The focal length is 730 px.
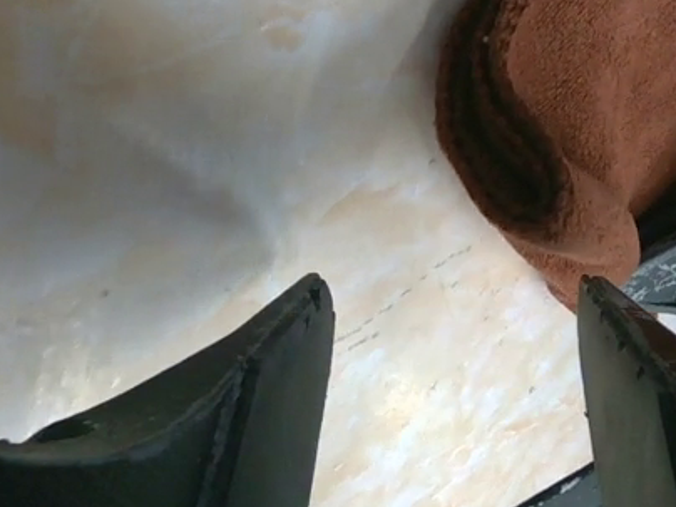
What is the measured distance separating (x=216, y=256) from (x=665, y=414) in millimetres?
95

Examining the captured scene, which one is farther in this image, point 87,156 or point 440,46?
point 440,46

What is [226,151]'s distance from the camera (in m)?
0.138

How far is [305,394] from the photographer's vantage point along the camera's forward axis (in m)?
0.119

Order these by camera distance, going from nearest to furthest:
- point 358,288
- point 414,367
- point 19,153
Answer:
1. point 19,153
2. point 358,288
3. point 414,367

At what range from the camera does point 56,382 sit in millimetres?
145

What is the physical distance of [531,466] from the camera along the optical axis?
1.093 ft

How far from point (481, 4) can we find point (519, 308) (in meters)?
0.122

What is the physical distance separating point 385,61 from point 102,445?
10.1cm

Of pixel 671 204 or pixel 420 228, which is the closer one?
pixel 420 228

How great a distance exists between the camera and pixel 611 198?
0.607 ft

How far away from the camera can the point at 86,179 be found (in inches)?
4.91

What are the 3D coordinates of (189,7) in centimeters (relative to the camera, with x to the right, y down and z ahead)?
(-2.3, -3.9, 11.8)

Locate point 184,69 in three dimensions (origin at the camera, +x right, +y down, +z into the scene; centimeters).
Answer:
(-2.5, -3.1, 12.4)

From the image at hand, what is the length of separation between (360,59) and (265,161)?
0.091 ft

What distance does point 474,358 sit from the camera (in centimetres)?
24.0

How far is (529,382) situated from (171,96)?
0.661 feet

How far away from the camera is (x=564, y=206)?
15.0 centimetres

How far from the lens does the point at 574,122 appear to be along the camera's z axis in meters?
0.172

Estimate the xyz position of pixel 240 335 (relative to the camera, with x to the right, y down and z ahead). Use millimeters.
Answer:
(-14, 12, 114)

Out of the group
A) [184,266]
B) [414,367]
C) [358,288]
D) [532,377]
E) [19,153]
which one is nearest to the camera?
[19,153]

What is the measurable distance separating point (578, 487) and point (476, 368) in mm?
195

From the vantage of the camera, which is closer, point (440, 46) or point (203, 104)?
point (203, 104)
